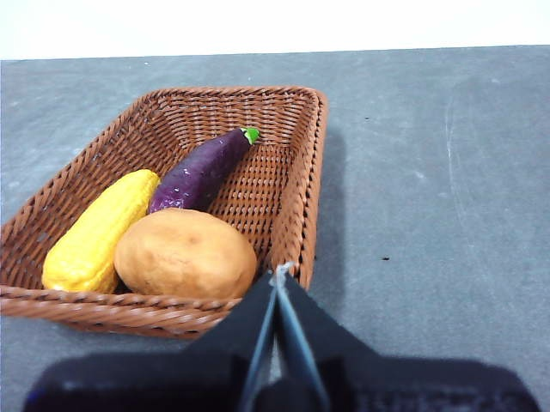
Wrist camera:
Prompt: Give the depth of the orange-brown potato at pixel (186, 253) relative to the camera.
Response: 8.1 in

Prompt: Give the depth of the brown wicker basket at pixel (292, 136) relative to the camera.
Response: 15.7 in

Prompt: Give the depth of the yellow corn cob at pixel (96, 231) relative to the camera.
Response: 9.7 in

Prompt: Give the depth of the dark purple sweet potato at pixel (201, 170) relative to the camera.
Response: 11.9 in

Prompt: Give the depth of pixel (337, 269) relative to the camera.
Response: 11.1 in

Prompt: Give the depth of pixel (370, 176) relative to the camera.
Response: 14.7 in

